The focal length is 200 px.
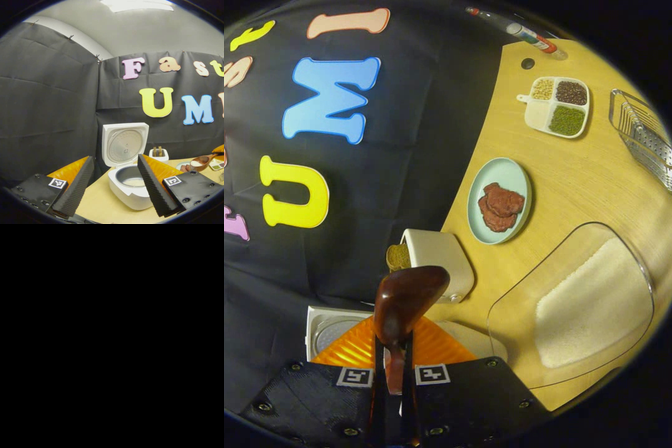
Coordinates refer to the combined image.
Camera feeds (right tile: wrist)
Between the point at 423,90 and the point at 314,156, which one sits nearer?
the point at 423,90

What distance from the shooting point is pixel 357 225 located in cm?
72.4

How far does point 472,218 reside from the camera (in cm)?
52.3

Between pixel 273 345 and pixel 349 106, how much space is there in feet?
4.133

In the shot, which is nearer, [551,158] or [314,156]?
[551,158]

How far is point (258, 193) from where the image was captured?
1.738 feet

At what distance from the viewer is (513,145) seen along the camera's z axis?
437 millimetres

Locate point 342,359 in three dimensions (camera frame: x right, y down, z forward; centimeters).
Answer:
(-4.5, 7.7, 6.6)

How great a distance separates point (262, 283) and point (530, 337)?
54.50 inches

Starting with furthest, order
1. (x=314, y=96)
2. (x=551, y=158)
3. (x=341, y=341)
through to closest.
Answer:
(x=314, y=96)
(x=551, y=158)
(x=341, y=341)

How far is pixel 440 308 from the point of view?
639 millimetres

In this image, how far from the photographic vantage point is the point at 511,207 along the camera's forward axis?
0.396 metres

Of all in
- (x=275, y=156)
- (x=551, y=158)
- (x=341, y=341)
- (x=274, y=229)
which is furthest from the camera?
(x=274, y=229)

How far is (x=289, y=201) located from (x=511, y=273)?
808mm

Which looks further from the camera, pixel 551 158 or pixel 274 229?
pixel 274 229

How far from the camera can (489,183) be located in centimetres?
49.0

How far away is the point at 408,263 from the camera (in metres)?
0.470

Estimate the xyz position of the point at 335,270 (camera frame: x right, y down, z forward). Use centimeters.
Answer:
(-53.5, 26.1, 82.9)

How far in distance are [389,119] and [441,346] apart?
0.636 meters

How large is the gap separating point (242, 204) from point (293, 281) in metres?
0.585

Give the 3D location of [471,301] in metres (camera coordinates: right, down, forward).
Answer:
(0.073, 0.230, 0.497)

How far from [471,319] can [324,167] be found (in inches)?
27.92

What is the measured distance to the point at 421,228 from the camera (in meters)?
0.787
